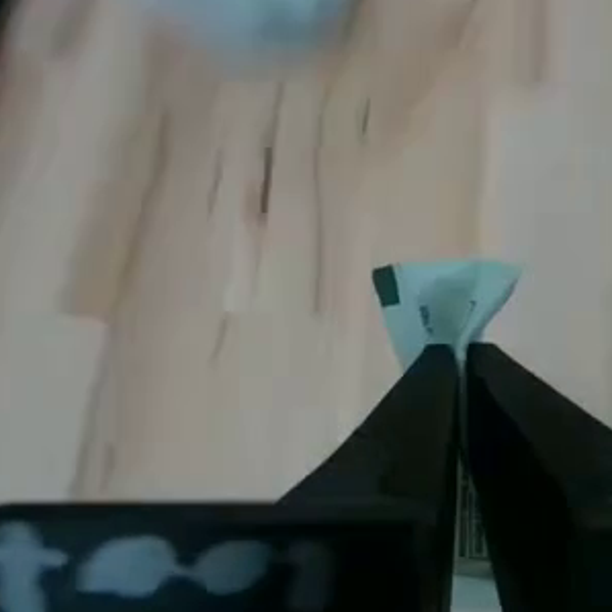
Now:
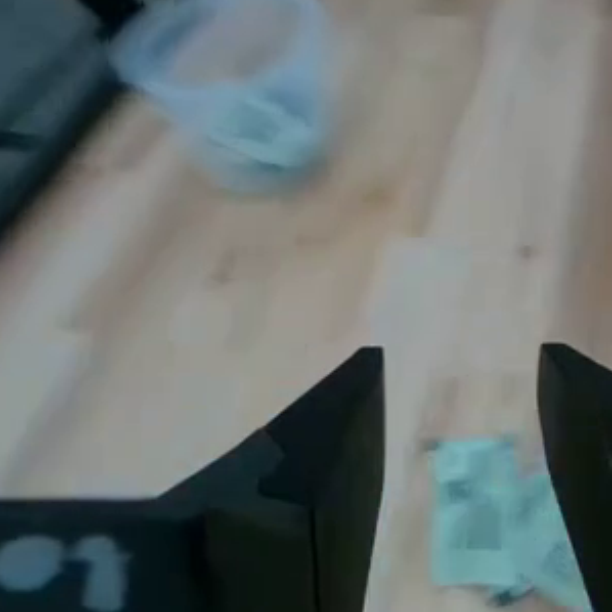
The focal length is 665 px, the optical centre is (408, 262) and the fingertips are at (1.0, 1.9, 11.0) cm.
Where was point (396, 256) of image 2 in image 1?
[509, 123]
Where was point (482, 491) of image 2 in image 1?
out of view
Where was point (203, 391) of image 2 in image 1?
[290, 384]
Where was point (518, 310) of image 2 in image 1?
out of view
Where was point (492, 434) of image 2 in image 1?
out of view
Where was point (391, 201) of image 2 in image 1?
[477, 32]
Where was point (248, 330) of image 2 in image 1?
[325, 277]
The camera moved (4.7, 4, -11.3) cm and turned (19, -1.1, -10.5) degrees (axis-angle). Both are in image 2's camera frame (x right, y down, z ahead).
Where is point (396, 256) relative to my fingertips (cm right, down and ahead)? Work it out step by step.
Match in image 1: (509, 123)
Lens distortion: small
Corrected for the turn = (509, 123) rotated by (-19, 1.1, 10.5) degrees = (524, 366)
Disparity in x = 524 - 396 = 128 px
Pixels from centre = 524 - 408 = 116 px
Depth = (focal length * move right - pixels from centre * move ahead) / disparity = (665 * 4.7 - 116 * (-11.3)) / 128 = (3125.5 - (-1310.8)) / 128 = 4436.3 / 128 = 34.7 cm
Right of the camera = (x - centre x) * depth / focal length = (396 - 408) * 34.7 / 665 = -0.6 cm
Down from the camera = (y - centre y) * depth / focal length = (256 - 262) * 34.7 / 665 = -0.3 cm
Offset = (right, down, depth) - fingertips = (-0.6, -0.3, 34.7) - (1.0, 1.9, 11.0) = (-1.6, -2.2, 23.7) cm
If I closed now, would that point be between the fingertips? no
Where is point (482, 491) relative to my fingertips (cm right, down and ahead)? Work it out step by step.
Match in image 1: out of view, so can't triangulate
Depth ~ 25.7 cm
Right of the camera = (x - centre x) * depth / focal length = (482 - 408) * 25.7 / 665 = 2.9 cm
Down from the camera = (y - centre y) * depth / focal length = (491 - 262) * 25.7 / 665 = 8.9 cm
Offset = (right, down, depth) - fingertips = (2.9, 8.9, 25.7) - (1.0, 1.9, 11.0) = (1.9, 7.0, 14.7) cm
If I closed now, would that point be between the fingertips? no
